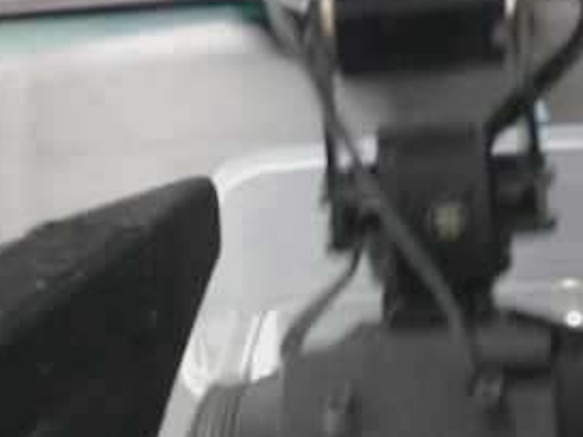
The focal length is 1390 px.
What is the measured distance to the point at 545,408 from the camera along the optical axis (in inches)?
11.92

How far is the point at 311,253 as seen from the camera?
0.58 meters

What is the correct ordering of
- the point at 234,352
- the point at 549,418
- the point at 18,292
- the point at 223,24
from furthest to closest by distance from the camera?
the point at 223,24 → the point at 234,352 → the point at 549,418 → the point at 18,292

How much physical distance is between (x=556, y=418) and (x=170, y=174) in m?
0.39

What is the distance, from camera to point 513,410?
0.30m

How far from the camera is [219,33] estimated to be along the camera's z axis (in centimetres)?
76.1

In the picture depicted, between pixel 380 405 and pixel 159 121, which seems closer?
pixel 380 405

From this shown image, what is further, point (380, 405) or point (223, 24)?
point (223, 24)

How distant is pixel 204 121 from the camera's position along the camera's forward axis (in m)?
0.70

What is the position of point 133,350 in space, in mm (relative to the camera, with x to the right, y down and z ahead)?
(-15, 12, 134)

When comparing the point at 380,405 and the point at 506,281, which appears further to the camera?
the point at 506,281

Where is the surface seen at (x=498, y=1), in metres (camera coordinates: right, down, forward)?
(0.054, -0.057, 0.362)

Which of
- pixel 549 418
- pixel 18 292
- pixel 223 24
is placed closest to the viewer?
pixel 18 292

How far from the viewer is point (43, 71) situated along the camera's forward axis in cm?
74.7

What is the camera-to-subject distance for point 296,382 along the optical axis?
319 mm

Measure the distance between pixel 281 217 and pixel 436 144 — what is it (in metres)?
0.22

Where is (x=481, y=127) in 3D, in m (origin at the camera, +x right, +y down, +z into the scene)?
(0.048, -0.023, 0.351)

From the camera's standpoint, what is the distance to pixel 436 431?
30.2 centimetres

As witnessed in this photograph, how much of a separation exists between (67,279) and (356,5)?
0.26 metres

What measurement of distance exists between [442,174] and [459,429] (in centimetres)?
7.3

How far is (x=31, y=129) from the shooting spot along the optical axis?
0.70m

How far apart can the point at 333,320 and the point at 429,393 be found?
0.799 ft

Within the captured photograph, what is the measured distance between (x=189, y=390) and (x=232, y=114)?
0.590ft
